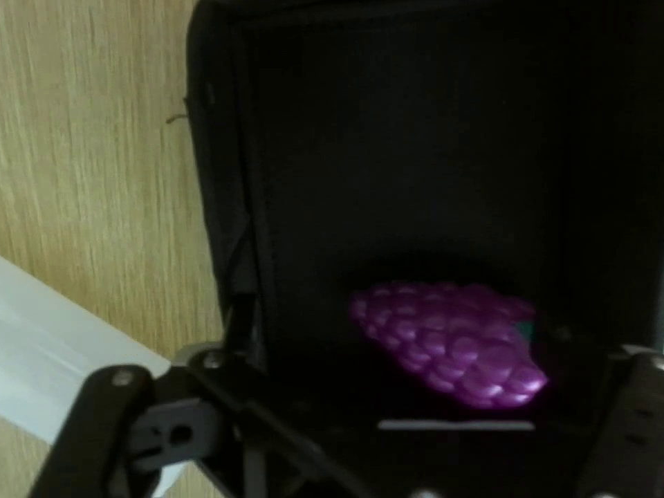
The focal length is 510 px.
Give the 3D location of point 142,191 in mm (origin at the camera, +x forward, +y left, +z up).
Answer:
(212, 81, 25)

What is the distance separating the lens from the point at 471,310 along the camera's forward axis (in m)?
0.193

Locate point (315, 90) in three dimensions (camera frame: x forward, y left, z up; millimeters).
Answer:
(201, 7, 62)

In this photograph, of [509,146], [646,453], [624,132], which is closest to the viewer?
[646,453]

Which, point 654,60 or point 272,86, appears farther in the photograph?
point 272,86

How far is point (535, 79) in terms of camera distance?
204 millimetres

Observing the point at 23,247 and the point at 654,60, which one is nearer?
the point at 654,60

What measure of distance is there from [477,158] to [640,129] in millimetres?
57

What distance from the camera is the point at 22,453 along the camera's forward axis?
0.814ft

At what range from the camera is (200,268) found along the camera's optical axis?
8.82 inches

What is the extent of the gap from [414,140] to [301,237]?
6.2cm

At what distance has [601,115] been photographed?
0.191 m

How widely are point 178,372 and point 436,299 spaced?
0.112m

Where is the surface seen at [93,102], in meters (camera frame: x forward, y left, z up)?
(0.200, 0.096, 0.059)

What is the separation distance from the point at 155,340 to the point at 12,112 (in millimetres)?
114

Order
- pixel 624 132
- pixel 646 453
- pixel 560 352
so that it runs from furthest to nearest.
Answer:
1. pixel 624 132
2. pixel 560 352
3. pixel 646 453

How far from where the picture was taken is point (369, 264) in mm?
224

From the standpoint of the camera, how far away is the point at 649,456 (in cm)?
8.2

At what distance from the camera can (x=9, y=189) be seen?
0.208m

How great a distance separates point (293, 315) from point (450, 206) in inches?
3.28

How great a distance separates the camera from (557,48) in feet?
0.659

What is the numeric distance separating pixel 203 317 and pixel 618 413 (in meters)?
0.176

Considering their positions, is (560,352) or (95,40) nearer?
(560,352)
